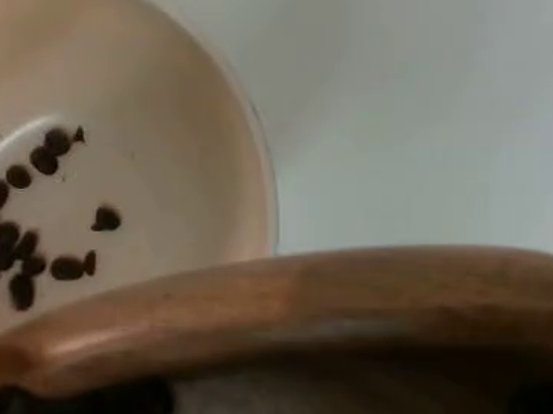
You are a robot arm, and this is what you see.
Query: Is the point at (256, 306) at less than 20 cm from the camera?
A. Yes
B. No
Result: A
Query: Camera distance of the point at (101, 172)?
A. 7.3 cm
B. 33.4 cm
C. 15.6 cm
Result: B
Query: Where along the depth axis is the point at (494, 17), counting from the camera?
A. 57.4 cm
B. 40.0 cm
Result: B
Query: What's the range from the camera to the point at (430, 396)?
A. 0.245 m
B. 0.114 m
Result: B
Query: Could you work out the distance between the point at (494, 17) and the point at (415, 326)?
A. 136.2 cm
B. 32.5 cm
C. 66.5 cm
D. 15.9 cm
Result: B
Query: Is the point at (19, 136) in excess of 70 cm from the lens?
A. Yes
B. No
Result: B
